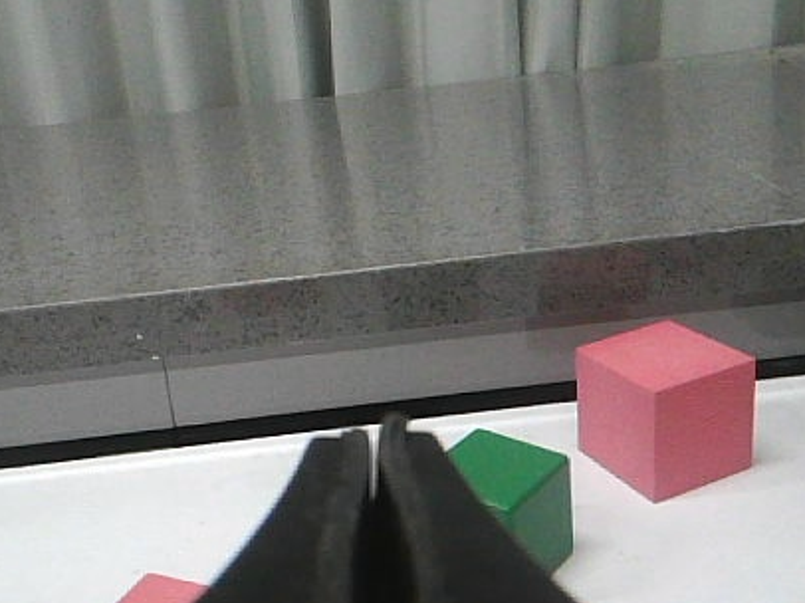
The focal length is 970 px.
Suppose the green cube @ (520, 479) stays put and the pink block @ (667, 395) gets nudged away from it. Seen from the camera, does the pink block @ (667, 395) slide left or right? Right.
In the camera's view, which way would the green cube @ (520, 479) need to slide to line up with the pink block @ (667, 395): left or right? Right.
